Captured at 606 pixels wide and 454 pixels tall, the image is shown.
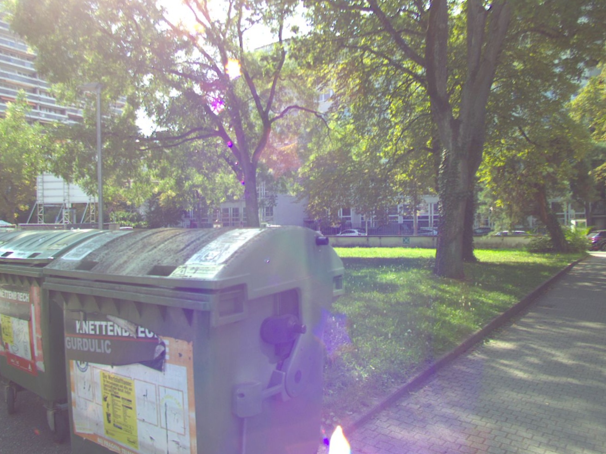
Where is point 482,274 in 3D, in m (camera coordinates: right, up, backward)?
(4.01, -1.04, -10.98)

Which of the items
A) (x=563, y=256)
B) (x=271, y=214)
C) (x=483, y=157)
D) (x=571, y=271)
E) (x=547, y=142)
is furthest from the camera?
(x=563, y=256)

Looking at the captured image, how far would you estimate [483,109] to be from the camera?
1139 centimetres

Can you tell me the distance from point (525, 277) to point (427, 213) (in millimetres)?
45894

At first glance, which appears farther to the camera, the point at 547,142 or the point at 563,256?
the point at 563,256

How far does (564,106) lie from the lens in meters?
20.0

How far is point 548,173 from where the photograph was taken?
2364 centimetres

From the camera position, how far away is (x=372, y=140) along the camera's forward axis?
18.6 m

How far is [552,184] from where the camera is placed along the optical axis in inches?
942

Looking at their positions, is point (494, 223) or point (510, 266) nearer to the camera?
point (510, 266)

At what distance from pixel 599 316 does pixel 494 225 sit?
16.1m

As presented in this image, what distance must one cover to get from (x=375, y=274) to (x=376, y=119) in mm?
11164

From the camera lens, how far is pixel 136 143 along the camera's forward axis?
1664 cm

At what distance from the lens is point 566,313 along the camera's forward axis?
324 inches

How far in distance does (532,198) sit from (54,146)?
70.4ft

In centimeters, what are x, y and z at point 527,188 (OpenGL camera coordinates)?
(1067, 181, -2345)

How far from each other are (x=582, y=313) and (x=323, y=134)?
53.1ft

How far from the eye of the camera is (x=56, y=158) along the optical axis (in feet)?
41.1

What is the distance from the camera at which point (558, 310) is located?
8.40 metres

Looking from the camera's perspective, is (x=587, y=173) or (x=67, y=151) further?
(x=587, y=173)

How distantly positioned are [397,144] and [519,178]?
249 inches

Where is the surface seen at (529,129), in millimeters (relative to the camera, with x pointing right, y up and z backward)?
(8545, 3635, -18609)

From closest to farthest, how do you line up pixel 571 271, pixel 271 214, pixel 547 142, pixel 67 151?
pixel 271 214 < pixel 67 151 < pixel 571 271 < pixel 547 142
